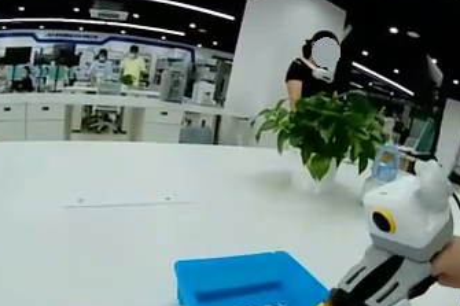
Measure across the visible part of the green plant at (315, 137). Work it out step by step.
Real size ≈ 33.0 cm
Opposite edges: (277, 144), (383, 125)
Size in pixels = √((383 - 277)² + (144 - 125)²) = 108 px
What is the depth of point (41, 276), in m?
0.29
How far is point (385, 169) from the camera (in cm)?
80.7
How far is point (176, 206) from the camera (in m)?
0.61
